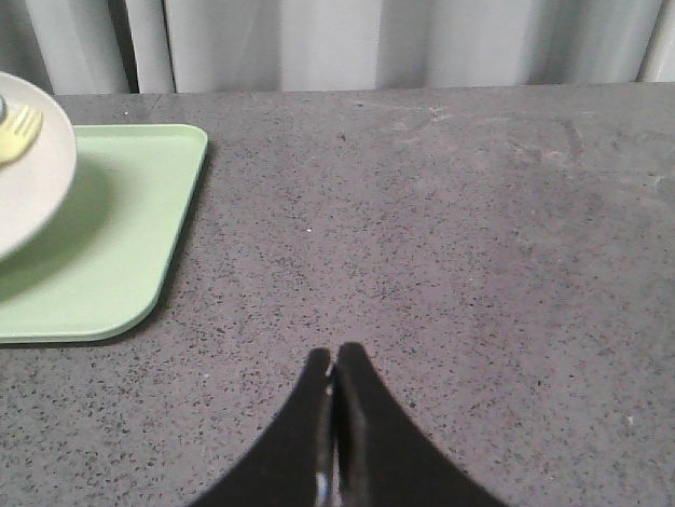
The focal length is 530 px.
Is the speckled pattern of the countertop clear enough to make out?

Yes, the speckles are clearly visible across much of the surface.

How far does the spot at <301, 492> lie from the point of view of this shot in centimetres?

6.5 cm

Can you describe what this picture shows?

A dark gripper reaches over a speckled grey-brown countertop, with a light green tray at the left that has a white dish holding something yellow on it.

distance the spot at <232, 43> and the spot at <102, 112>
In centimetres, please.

15.9 cm

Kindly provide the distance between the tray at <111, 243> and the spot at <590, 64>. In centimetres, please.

54.6 cm

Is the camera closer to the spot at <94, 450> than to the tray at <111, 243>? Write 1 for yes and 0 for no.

1

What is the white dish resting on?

The white dish is on the light green tray.

